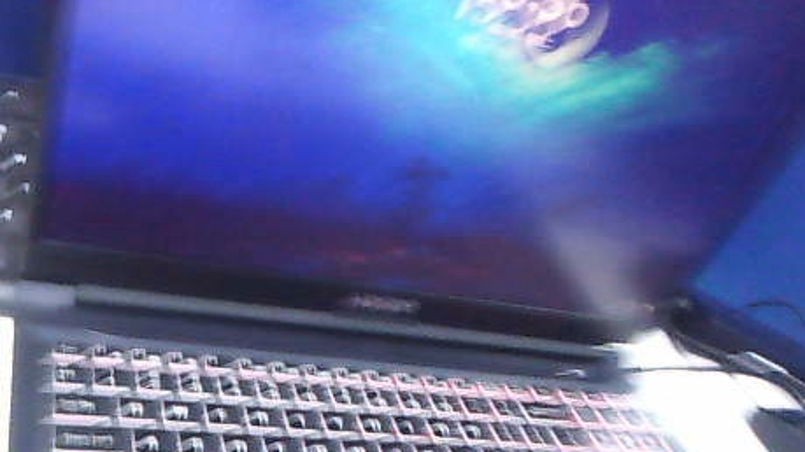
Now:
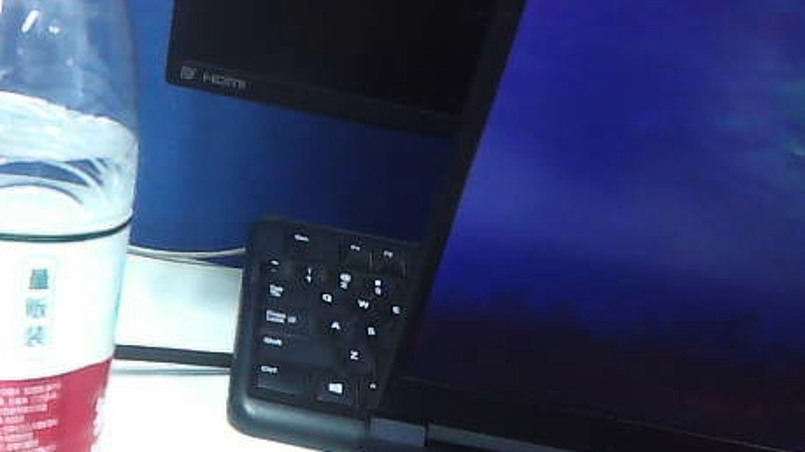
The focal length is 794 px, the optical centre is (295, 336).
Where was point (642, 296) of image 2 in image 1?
[257, 160]
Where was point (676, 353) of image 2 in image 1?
[291, 210]
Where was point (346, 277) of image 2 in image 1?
[0, 128]
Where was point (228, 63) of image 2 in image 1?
out of view
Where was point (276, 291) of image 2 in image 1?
out of view
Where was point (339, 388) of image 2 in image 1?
out of view
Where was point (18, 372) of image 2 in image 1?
out of view
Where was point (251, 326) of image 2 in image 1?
out of view
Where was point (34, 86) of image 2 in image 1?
out of view
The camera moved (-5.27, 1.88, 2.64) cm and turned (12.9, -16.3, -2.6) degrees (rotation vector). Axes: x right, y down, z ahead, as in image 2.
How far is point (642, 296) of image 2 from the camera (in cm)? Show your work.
In image 1: (257, 160)
Lens distortion: small
With the camera's turn undone = (257, 160) rotated by (-12.9, 16.3, 2.6) degrees = (490, 344)
Disparity in x = 490 - 642 = -152 px
Pixels from centre = 490 - 295 = 195 px
Depth = (focal length * move right - pixels from centre * move ahead) / disparity = (794 * (-5.27) - 195 * 2.64) / (-152) = (-4184.38 - 514.8) / (-152) = -4699.18 / (-152) = 30.9 cm
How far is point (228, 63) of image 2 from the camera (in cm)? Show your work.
In image 1: out of view, so can't triangulate
Depth: about 38.9 cm
